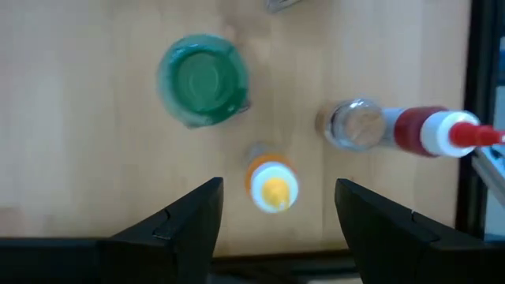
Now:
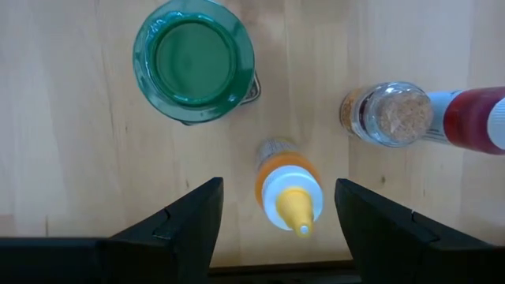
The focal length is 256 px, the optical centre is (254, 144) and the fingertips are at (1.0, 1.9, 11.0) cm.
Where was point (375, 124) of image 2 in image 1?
[342, 132]
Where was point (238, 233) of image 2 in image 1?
[226, 226]
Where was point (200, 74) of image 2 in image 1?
[208, 90]
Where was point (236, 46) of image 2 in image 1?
[235, 71]
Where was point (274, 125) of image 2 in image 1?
[260, 131]
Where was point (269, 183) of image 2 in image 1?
[257, 181]
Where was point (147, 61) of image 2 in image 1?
[169, 78]
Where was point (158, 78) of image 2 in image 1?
[177, 91]
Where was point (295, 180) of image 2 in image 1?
[279, 179]
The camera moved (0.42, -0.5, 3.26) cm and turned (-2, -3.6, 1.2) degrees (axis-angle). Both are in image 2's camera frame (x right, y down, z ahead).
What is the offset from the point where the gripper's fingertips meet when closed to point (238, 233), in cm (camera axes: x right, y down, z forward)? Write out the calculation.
Match in image 1: (226, 226)
Lens distortion: small
Corrected for the turn = (226, 226) rotated by (2, 3.6, -1.2) degrees = (244, 216)
Disparity in y = 216 − 233 = -17 px
Pixels from centre = 216 − 144 = 72 px
Depth = (focal length × move down − pixels from centre × move ahead) ÷ disparity = (256 × (-0.5) − 72 × 3.26) ÷ (-17) = (-128 − 234.72) ÷ (-17) = -362.72 ÷ (-17) = 21.3 cm
Right of the camera = (x − centre x) × depth ÷ focal length = (238 − 254) × 21.3 ÷ 256 = -1.3 cm
Down from the camera = (y − centre y) × depth ÷ focal length = (233 − 144) × 21.3 ÷ 256 = 7.4 cm
From the fingertips = (right, down, depth) − fingertips = (-1.3, 7.4, 21.3) − (1.0, 1.9, 11.0) = (-2.3, 5.5, 10.3) cm
Between the fingers? no
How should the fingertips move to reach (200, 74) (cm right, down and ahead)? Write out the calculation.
Match in image 1: (208, 90)
Lens distortion: small
Corrected for the turn = (208, 90) rotated by (2, 3.6, -1.2) degrees = (223, 82)
Disparity in x = 223 − 200 = 23 px
Pixels from centre = 223 − 254 = -31 px
Depth = (focal length × move right − pixels from centre × move ahead) ÷ disparity = (256 × 0.42 − (-31) × 3.26) ÷ 23 = (107.52 − (-101.06)) ÷ 23 = 208.58 ÷ 23 = 9.1 cm
Right of the camera = (x − centre x) × depth ÷ focal length = (200 − 254) × 9.1 ÷ 256 = -1.9 cm
Down from the camera = (y − centre y) × depth ÷ focal length = (74 − 144) × 9.1 ÷ 256 = -2.5 cm
From the fingertips = (right, down, depth) − fingertips = (-1.9, -2.5, 9.1) − (1.0, 1.9, 11.0) = (-2.9, -4.4, -1.9) cm
Between the fingers? no
